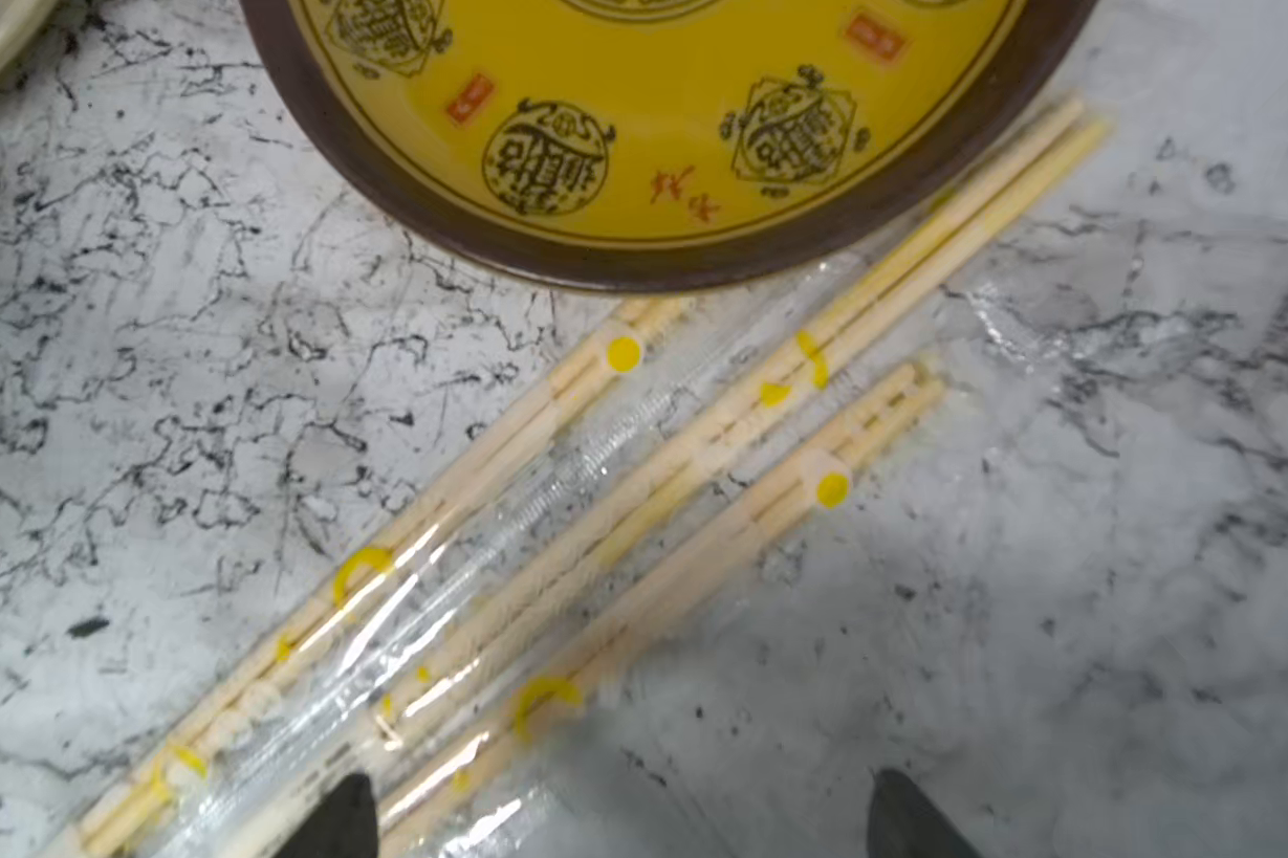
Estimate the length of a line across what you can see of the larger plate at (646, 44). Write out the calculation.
Actual size ≈ 13.2 cm
Edge pixels: (261, 51), (1065, 51)
Apparent size = 1065 − 261 = 804 px
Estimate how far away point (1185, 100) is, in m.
0.120
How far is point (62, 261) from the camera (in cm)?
14.7
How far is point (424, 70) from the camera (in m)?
0.133
